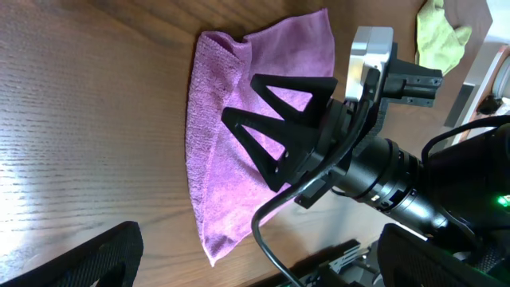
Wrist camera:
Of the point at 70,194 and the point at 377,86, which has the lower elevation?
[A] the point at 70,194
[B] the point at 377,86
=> [A]
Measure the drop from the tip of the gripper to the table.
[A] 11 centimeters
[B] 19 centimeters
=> [B]
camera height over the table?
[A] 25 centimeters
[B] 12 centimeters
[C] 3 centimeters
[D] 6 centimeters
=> [A]
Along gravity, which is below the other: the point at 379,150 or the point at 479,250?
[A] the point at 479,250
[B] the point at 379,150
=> [B]
